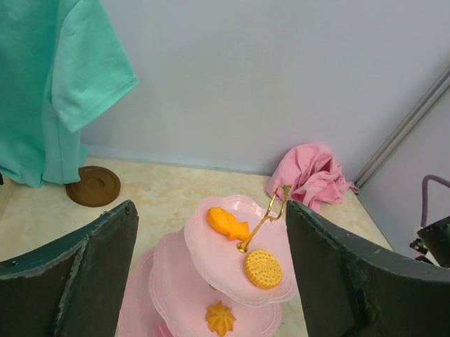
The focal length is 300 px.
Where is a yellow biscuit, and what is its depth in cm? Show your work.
Location: (262, 268)
Opposite edges: (253, 251), (272, 287)
Size in the image = √((272 - 253)² + (287 - 251)²) = 41 px
Actual size ≈ 4.6 cm
Distance from the camera = focal length × actual size / size in the image = 300 × 4.6 / 41 = 33.7 cm
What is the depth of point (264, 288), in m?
0.345
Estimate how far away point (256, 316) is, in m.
0.423
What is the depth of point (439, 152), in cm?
77.3
